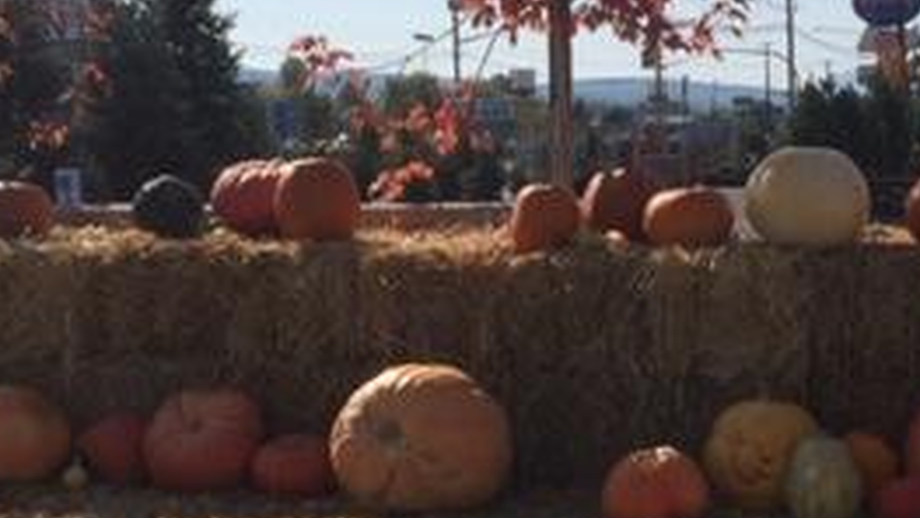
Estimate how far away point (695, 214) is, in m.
6.879
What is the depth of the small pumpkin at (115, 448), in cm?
698.0
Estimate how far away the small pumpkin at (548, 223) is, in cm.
689.8
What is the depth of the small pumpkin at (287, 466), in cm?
666.0
